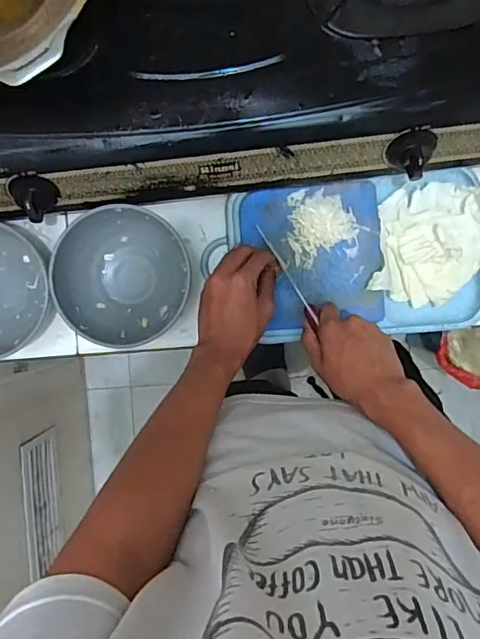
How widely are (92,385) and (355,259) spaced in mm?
1063

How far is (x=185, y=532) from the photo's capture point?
41.2 cm

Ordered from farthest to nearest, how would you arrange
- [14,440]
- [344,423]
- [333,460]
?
[14,440] > [344,423] > [333,460]

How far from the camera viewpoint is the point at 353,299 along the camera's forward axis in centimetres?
63.8

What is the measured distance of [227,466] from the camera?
0.456 meters

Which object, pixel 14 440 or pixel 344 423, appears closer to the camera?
pixel 344 423

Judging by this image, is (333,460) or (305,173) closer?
(333,460)

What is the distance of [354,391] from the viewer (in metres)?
0.536

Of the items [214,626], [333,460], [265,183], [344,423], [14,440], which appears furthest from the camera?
[14,440]

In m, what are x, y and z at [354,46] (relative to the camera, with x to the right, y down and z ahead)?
(0.116, -0.279, 0.530)

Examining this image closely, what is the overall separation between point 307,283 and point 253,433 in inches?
8.47

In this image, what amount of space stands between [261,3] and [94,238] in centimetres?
32.2

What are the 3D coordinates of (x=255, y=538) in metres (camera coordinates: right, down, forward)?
(0.010, 0.150, 0.365)

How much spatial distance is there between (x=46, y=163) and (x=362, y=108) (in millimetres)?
341

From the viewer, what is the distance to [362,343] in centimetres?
55.1

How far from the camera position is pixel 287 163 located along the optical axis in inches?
23.03

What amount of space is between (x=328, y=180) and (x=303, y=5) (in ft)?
0.620

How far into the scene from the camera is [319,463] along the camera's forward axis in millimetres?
434

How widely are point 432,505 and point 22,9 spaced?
58.3cm

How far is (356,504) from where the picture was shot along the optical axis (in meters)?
0.375

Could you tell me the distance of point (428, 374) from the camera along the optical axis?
150.3 centimetres

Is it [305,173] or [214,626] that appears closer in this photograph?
[214,626]

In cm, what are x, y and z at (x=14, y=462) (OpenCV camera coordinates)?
(-45.7, 29.0, 106.1)
